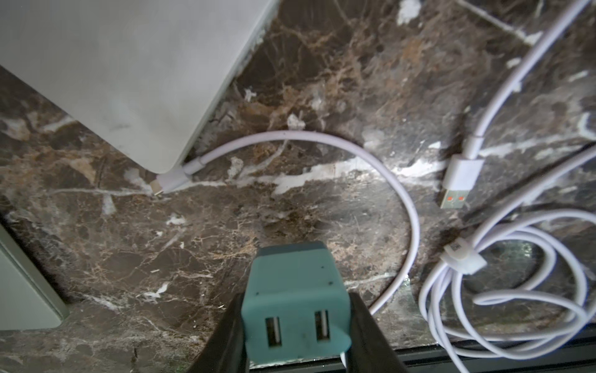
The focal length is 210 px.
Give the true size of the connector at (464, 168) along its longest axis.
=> 3 centimeters
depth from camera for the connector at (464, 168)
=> 10 centimeters
